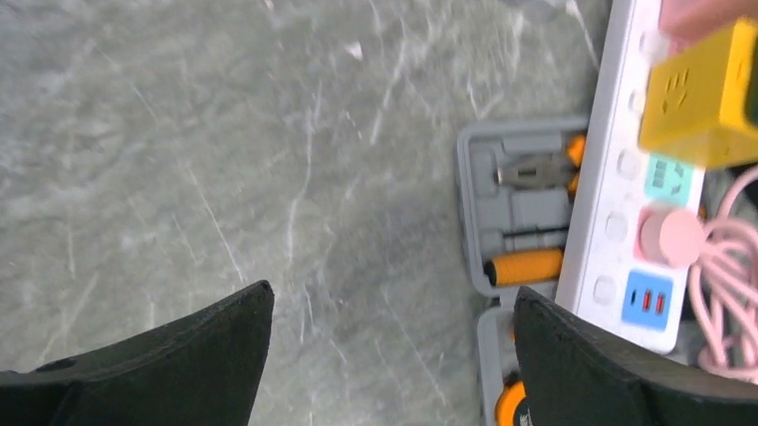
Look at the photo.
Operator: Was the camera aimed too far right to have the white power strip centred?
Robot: no
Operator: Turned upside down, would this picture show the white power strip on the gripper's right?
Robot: no
